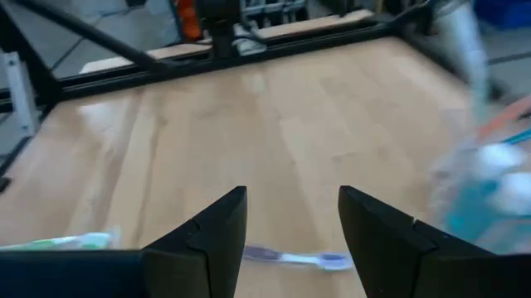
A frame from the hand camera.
Input: Horizontal and vertical move so the jaws point at the toothbrush at pixel (328,261), in m?
Output: right 0.044 m, down 0.118 m
Input: From this vantage point, how far off is the toothbrush at pixel (328,261), in m?
Output: roughly 0.235 m
